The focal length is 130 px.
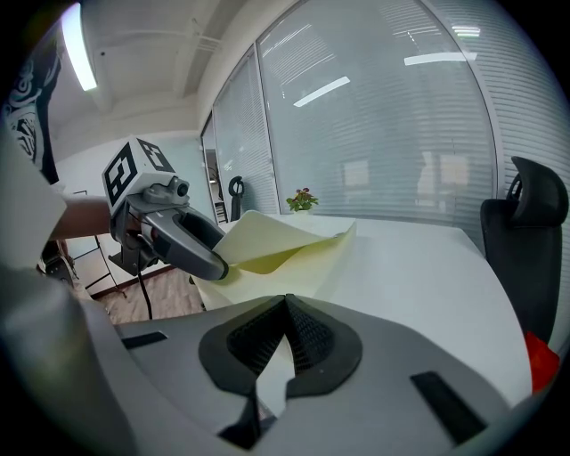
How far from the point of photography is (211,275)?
0.396 feet

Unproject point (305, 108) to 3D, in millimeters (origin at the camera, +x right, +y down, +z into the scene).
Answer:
(98, -628, 570)

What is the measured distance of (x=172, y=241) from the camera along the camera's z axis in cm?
10.5

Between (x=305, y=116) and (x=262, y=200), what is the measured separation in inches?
26.84

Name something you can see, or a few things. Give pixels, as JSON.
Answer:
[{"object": "cover", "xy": [267, 237]}]

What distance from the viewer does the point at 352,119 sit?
44.4 cm

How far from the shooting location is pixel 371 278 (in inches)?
8.02

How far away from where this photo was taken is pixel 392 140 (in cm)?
37.0

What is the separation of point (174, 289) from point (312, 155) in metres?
2.296

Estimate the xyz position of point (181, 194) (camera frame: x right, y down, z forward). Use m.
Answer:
(-0.144, -0.045, 0.155)

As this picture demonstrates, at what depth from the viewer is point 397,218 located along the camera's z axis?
44.4 cm

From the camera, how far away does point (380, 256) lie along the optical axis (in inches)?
10.01

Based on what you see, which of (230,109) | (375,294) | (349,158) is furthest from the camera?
(230,109)

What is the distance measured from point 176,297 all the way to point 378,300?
2.089 metres

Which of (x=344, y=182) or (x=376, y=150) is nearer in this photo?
(x=376, y=150)

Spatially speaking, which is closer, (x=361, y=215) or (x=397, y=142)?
(x=397, y=142)

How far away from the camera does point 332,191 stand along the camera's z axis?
2.040 feet

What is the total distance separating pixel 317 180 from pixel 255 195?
2.108 ft
